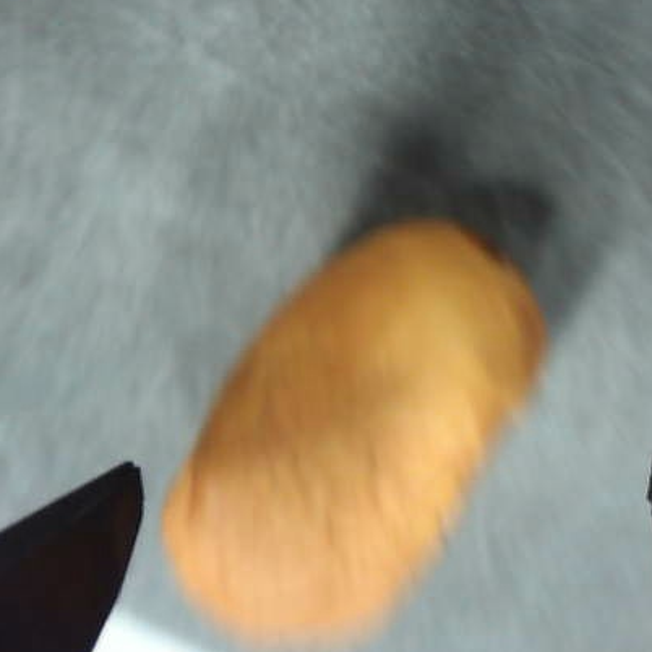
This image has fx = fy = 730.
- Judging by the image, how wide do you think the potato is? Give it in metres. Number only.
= 0.047
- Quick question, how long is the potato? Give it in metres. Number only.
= 0.088
